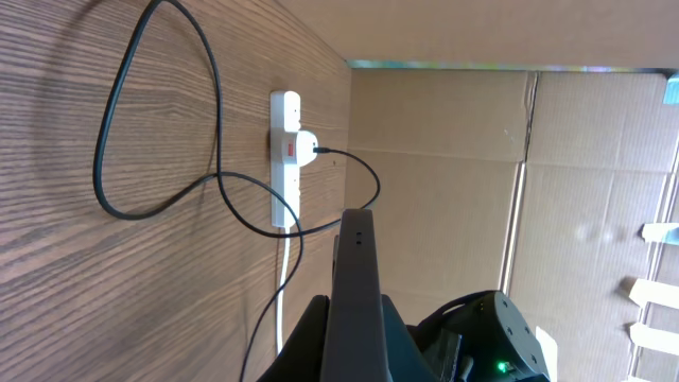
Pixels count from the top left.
distance camera the surface at (336, 176)
A: 0.25 meters B: 1.59 meters C: 0.47 meters D: 0.86 meters
D
Who's farther from the camera here, the surface at (111, 140) or the surface at (434, 157)?
A: the surface at (434, 157) B: the surface at (111, 140)
A
I want to know how far the surface at (63, 23) is from the camera.
A: 0.22 meters B: 0.42 meters
A
Now find how far the surface at (64, 188) is from the surface at (29, 230).
A: 0.06 meters B: 0.03 meters C: 0.13 meters D: 0.02 meters
B
depth of the surface at (64, 188)
A: 0.96 meters B: 0.47 meters C: 0.23 meters D: 1.97 meters
C
